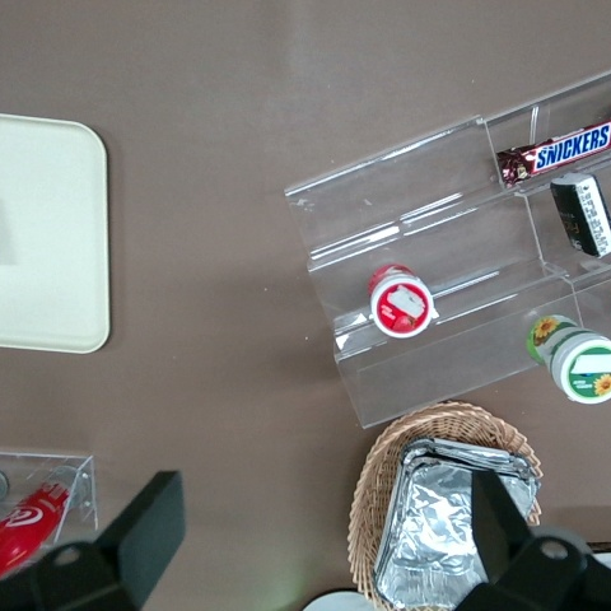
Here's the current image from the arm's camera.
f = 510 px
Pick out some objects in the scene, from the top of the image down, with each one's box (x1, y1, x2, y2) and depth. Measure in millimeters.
white plastic jar: [368, 263, 434, 339]; 407 mm
wicker basket: [349, 401, 542, 610]; 611 mm
silver foil package: [374, 439, 538, 610]; 566 mm

